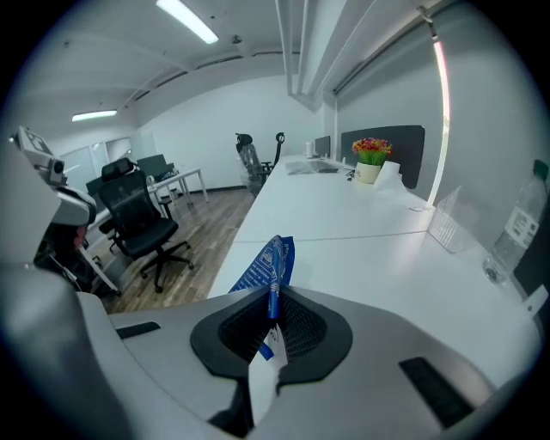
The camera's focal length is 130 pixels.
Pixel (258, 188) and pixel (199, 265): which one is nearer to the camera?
pixel (199, 265)
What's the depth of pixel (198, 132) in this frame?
2.50 m
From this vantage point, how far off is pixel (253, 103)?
2.17 m
